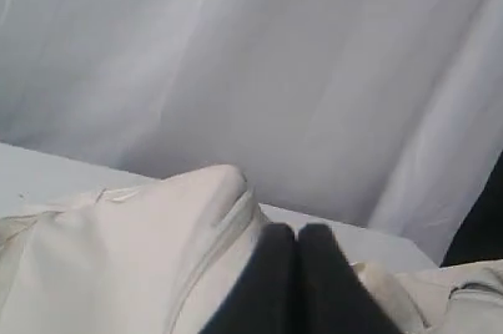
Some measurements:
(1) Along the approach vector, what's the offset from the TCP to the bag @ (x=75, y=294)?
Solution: Roughly 213 mm
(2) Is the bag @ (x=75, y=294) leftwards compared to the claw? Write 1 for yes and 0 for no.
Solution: 1
